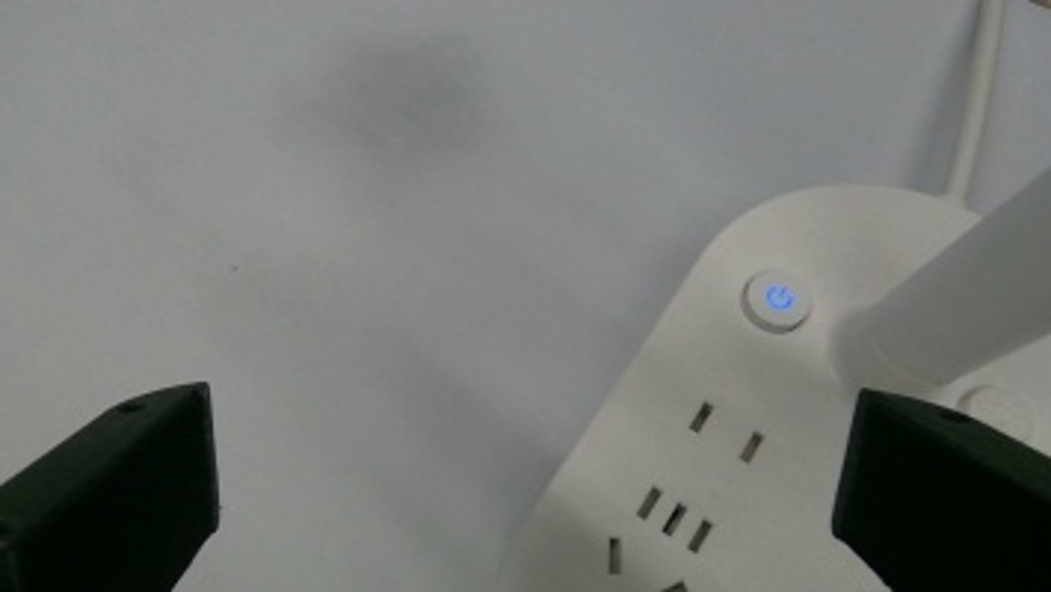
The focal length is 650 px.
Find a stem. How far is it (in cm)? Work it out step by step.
Location: (987, 282)
Edge pixels: (951, 244), (1026, 343)
Size in the image = √((1026 − 951)² + (343 − 244)²) = 124 px
Real size ≈ 2.1 cm
Distance = focal length × real size ÷ size in the image = 650 × 2.1 ÷ 124 = 11.0 cm
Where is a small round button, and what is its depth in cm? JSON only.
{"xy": [777, 297], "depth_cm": 16.0}
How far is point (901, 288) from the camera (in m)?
0.135
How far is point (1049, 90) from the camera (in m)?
0.206
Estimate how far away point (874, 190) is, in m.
0.174
